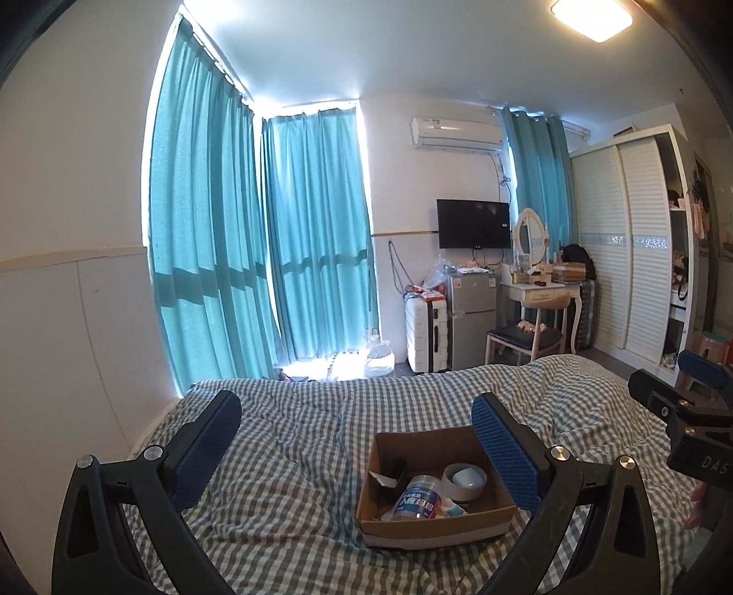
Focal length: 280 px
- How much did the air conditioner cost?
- I can't tell its price from the photo.
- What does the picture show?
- A bedroom with a checkered bedspread, an open cardboard box of items on the bed, teal curtains, and gripper jaws in the foreground.
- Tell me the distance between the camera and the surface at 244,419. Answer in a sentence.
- In this image, the depth of the surface at 244,419 is roughly 0.61 metres.
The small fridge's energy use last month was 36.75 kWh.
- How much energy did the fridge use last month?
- The fridge used 36.75 kWh last month.
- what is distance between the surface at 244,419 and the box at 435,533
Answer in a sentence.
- The box at 435,533 lies at a distance from the surface at 244,419 of about 0.50 metres.
